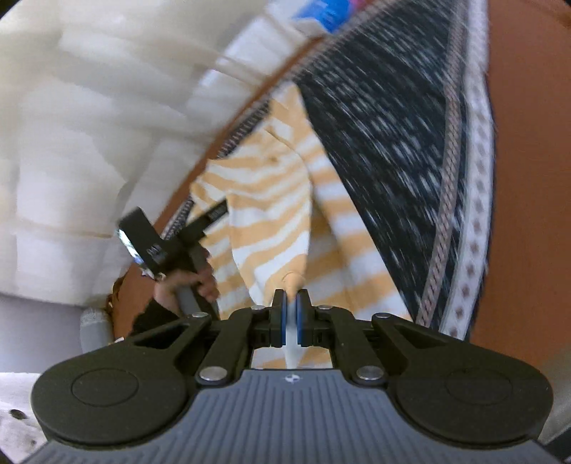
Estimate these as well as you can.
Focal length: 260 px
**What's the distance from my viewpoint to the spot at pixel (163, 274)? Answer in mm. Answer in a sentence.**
In camera coordinates, the spot at pixel (163, 274) has a depth of 281 mm.

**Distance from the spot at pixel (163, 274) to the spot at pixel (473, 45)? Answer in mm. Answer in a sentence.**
Between the spot at pixel (473, 45) and the spot at pixel (163, 274), the distance is 479 mm.

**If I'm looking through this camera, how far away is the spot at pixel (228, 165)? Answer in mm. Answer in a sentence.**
Looking through the camera, the spot at pixel (228, 165) is about 493 mm away.

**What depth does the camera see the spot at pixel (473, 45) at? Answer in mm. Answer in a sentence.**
From the lens, the spot at pixel (473, 45) is about 217 mm away.

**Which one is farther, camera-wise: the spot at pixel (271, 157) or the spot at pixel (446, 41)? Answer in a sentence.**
Comparing the spot at pixel (271, 157) with the spot at pixel (446, 41), the object at greater depth is the spot at pixel (271, 157).

